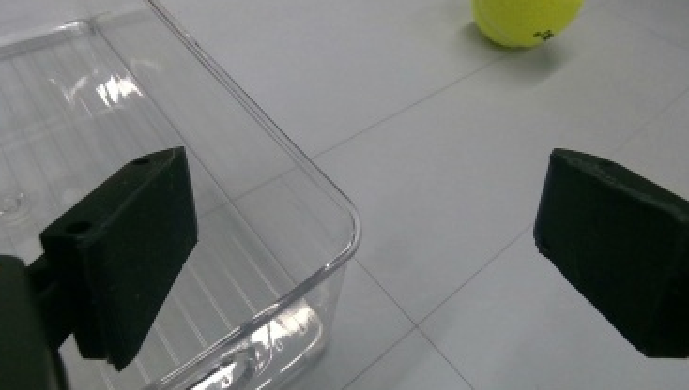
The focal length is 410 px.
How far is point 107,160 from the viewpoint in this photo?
0.588 ft

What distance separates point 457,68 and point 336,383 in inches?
7.94

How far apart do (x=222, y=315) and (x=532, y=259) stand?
12.8 centimetres

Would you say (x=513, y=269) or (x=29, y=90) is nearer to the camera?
(x=513, y=269)

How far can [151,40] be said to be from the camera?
0.792ft

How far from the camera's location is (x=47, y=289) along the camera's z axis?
62 mm

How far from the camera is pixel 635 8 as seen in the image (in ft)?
1.117

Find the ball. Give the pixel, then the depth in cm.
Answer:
(526, 12), 24.1 cm

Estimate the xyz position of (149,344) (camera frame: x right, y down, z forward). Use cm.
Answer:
(-6.6, 5.0, 13.4)

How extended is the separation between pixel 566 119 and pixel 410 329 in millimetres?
166

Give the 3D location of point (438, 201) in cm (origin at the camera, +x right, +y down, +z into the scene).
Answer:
(4.3, 0.3, 18.7)

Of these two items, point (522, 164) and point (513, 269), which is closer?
point (513, 269)

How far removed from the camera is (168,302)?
143mm

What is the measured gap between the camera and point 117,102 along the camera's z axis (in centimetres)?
20.5

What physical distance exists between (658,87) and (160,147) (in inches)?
12.06

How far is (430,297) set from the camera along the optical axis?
156 mm

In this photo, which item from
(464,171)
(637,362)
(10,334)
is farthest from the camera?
(464,171)

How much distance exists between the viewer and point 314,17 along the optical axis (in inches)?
10.89
